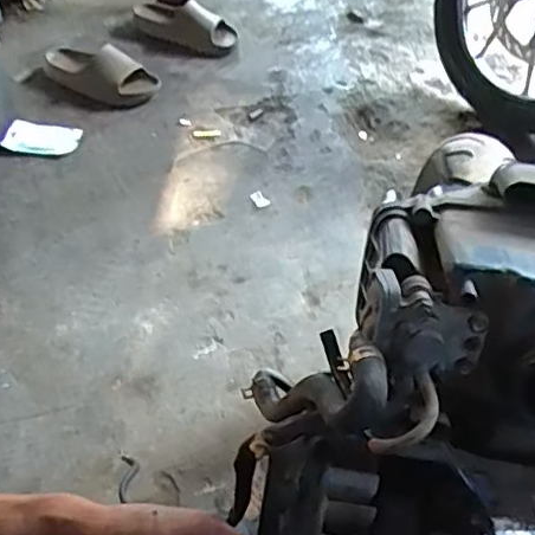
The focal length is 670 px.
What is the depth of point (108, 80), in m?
1.522
